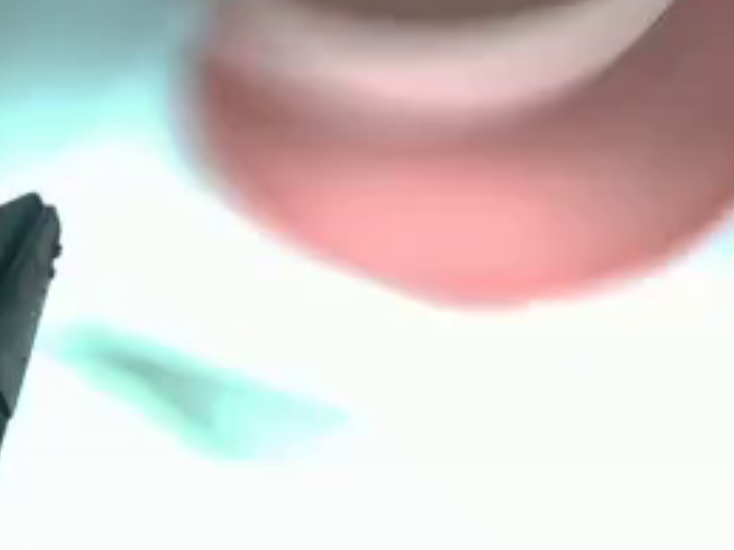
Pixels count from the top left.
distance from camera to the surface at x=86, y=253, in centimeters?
It's about 28.3 centimeters away.
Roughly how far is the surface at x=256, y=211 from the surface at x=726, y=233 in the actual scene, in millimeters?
About 131 millimeters apart.
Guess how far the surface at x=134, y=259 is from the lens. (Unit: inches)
Roughly 11.0 inches from the viewpoint.
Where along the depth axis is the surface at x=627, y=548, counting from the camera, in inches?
Looks like 9.2 inches.
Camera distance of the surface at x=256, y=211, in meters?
It's 0.275 meters away.
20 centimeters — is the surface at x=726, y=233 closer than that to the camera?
no
